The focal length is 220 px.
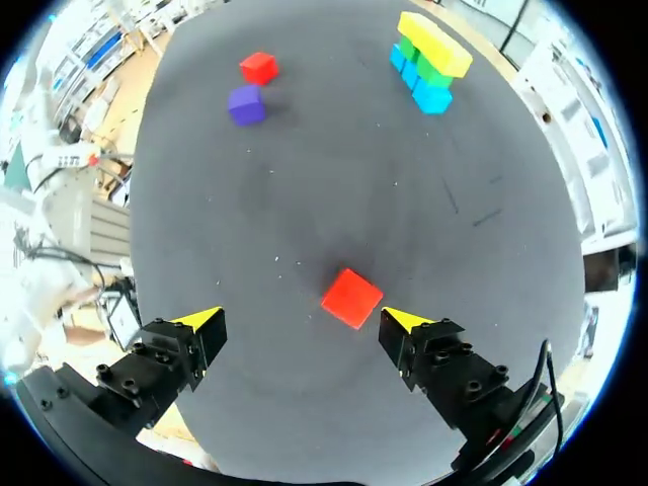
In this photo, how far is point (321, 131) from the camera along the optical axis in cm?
18.7

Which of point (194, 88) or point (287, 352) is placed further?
point (194, 88)

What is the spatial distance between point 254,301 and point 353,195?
0.12 meters

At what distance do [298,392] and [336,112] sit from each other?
0.27 metres

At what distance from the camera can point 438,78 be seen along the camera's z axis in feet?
0.46

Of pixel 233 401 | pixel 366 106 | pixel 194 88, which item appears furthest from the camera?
pixel 194 88

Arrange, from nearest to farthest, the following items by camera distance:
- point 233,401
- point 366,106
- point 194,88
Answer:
point 233,401
point 366,106
point 194,88

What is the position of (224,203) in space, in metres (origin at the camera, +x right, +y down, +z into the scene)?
(-0.078, -0.030, 0.182)

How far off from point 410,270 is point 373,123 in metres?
0.14

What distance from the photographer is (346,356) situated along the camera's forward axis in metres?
0.15

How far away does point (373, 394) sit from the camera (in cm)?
14.2

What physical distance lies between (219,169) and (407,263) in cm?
19.1

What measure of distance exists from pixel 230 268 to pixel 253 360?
0.08m

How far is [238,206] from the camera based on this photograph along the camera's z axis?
0.18 metres

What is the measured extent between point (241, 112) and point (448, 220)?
0.22m

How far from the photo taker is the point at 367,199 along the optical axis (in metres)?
0.17

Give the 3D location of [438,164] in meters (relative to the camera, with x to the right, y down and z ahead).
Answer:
(0.125, -0.069, 0.173)

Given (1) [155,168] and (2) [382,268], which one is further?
(1) [155,168]

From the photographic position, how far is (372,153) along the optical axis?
7.05 inches

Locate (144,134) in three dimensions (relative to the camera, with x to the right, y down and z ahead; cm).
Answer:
(-24.1, -14.8, 21.5)

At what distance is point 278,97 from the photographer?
19.9 centimetres

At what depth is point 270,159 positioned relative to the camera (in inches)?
7.30

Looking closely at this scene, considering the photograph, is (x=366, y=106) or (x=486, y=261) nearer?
(x=486, y=261)
